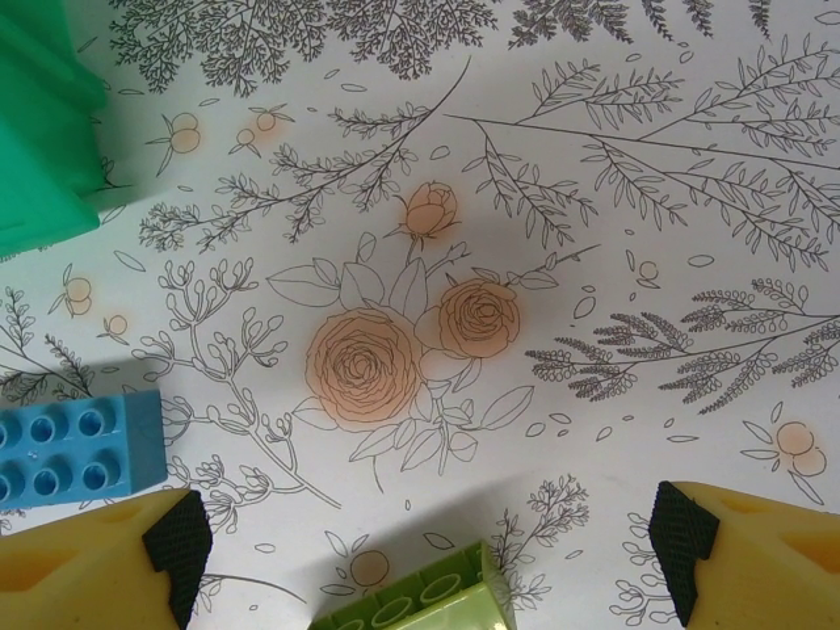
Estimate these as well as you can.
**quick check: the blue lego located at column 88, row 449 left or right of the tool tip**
left

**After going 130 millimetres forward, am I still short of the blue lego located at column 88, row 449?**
No

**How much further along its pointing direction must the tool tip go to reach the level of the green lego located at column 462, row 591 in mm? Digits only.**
20

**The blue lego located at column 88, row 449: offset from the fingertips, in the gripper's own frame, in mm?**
105 to the left, then 33 down, then 56 forward

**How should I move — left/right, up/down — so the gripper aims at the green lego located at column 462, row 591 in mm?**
9 to the right, then 50 down

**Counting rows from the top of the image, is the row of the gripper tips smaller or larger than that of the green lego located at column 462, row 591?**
Smaller

